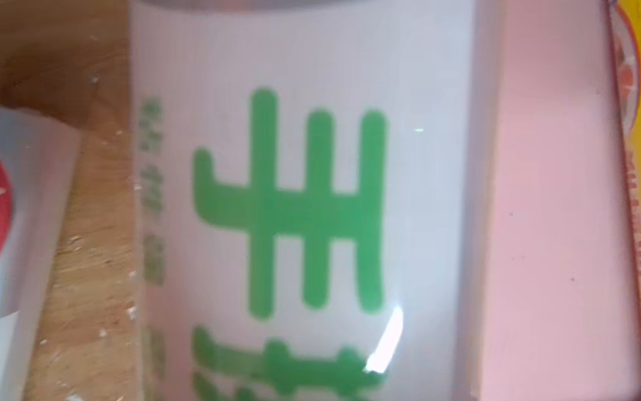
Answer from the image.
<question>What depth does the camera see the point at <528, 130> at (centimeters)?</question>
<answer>28.7</answer>
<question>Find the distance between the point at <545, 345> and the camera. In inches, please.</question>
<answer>11.3</answer>
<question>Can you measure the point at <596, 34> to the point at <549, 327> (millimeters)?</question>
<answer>153</answer>
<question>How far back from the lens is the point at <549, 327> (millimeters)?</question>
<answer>287</answer>
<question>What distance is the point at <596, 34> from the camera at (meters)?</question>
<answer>0.295</answer>
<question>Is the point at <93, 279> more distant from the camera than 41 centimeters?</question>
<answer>no</answer>
